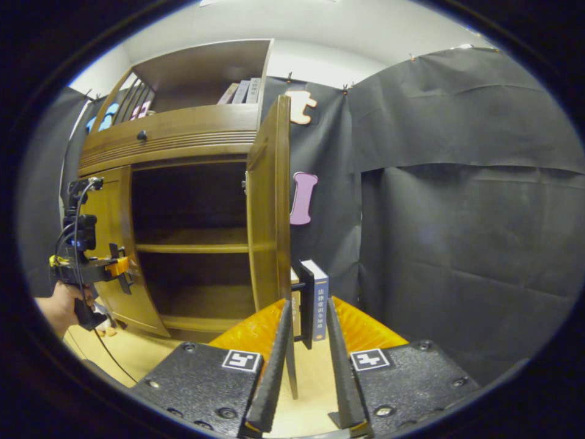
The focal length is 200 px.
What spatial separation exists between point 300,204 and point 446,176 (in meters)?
0.748

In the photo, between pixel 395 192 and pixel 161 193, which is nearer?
pixel 161 193

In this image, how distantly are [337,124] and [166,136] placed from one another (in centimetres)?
105.4

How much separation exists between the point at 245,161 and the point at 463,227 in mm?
673

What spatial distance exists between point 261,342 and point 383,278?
93.1 centimetres

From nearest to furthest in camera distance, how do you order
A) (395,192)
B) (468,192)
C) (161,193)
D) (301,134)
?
(468,192) < (161,193) < (395,192) < (301,134)

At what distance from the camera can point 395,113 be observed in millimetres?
688

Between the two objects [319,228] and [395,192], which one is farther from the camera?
[319,228]

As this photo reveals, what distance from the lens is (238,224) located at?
0.712 m

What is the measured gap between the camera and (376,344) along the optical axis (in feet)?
0.235

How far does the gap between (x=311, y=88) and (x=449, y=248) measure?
4.288 feet

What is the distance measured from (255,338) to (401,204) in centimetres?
80.6

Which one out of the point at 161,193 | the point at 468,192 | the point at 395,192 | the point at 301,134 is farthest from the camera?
the point at 301,134

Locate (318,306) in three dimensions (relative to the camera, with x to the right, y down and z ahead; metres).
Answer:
(0.071, 0.281, 0.501)

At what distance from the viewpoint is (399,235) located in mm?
734

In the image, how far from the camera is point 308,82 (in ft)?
3.395

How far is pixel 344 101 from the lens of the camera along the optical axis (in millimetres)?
1097

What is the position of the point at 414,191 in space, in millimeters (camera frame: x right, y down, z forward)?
(476, -127, 654)

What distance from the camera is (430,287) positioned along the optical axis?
0.557 meters

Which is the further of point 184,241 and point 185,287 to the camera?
point 185,287

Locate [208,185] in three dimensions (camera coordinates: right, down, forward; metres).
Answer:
(-0.311, -0.144, 0.663)

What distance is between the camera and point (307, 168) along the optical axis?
1056 mm

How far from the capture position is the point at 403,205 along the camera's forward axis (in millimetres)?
710
